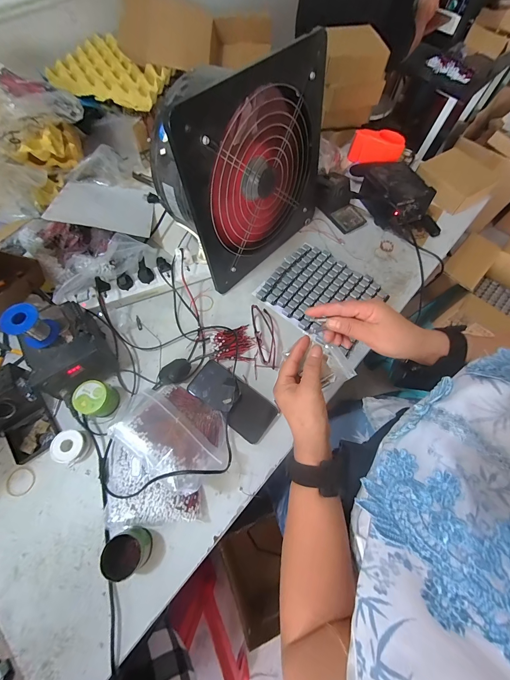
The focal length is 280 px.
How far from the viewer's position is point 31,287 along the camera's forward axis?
1.798 feet

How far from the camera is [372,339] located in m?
0.326

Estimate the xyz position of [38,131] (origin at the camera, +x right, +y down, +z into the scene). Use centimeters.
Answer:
(-50.7, -48.8, 65.2)

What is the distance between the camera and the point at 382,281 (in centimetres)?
66.4

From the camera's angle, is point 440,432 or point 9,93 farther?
point 9,93

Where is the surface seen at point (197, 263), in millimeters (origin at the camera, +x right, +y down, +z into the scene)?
(-132, -174, 635)

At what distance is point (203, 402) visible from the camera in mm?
512

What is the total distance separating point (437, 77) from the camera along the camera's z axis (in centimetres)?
117.6

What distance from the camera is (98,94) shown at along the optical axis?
727 millimetres

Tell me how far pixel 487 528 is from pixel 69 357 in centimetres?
55.3

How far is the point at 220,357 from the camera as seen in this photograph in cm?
56.6

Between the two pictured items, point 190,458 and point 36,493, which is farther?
point 36,493

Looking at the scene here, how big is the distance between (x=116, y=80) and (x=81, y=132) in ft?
0.616

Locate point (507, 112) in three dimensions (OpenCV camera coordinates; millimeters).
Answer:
(1474, -1328, 1621)

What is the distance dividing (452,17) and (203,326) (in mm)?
1663

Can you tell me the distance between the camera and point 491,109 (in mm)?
1593

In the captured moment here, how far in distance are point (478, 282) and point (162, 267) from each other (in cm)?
100.4

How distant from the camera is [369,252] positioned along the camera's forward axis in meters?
0.697

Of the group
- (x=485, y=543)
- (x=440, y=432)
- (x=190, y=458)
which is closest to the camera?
(x=485, y=543)

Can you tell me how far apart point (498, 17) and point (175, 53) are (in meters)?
1.428

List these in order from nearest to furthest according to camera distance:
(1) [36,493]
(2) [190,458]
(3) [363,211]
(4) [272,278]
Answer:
(2) [190,458]
(1) [36,493]
(4) [272,278]
(3) [363,211]

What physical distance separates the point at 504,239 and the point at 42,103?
2293 mm

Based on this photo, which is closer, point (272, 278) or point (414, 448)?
point (414, 448)
